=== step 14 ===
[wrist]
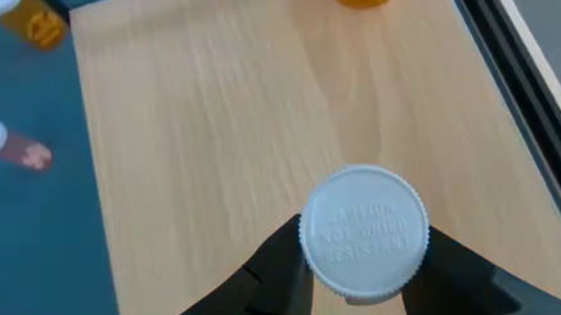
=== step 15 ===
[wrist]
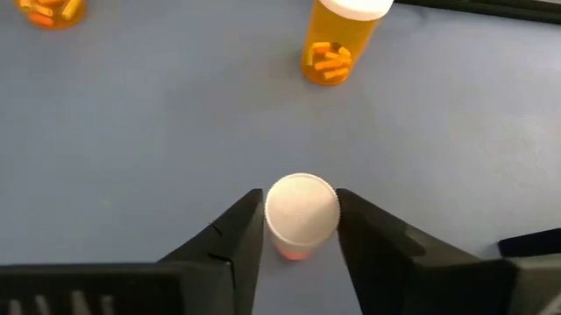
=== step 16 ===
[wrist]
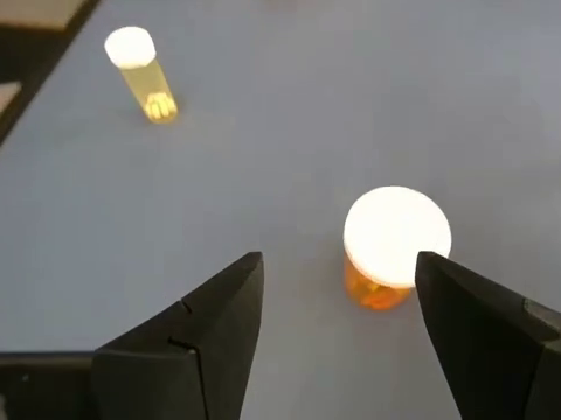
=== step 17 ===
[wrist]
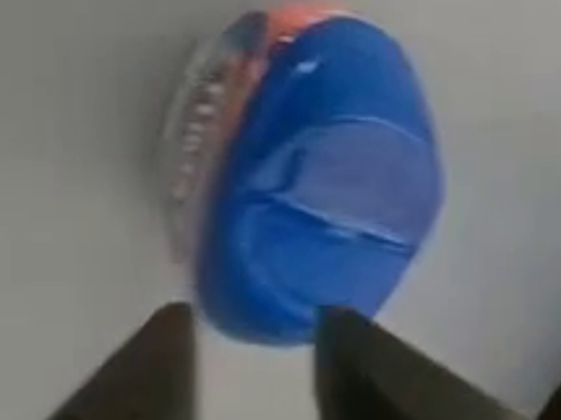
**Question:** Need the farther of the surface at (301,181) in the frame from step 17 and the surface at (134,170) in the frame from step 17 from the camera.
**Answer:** the surface at (134,170) in the frame from step 17

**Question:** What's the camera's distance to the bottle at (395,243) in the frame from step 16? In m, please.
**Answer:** 0.156 m

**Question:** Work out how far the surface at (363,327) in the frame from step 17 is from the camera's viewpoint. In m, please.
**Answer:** 0.100 m

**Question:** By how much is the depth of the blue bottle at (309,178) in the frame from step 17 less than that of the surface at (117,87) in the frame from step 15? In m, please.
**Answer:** 0.035 m

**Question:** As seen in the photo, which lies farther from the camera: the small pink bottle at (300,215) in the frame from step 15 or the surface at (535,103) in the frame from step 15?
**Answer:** the surface at (535,103) in the frame from step 15

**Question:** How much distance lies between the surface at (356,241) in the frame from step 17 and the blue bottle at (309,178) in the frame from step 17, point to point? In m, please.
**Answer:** 0.015 m

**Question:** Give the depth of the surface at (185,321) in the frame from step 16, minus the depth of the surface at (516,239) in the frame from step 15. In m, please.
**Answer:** -0.087 m

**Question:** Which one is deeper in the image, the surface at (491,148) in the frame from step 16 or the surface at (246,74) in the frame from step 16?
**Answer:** the surface at (246,74) in the frame from step 16

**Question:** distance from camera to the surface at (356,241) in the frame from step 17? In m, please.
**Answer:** 0.155 m

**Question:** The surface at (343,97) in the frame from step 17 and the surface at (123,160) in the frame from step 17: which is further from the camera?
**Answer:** the surface at (123,160) in the frame from step 17

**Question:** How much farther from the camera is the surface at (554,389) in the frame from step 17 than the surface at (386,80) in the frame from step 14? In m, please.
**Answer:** 0.085 m

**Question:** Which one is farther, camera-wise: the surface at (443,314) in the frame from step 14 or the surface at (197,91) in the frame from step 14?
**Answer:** the surface at (197,91) in the frame from step 14

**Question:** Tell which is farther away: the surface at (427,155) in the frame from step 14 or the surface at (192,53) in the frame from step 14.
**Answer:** the surface at (192,53) in the frame from step 14

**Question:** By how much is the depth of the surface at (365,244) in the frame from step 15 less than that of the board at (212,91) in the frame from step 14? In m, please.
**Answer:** 0.134 m

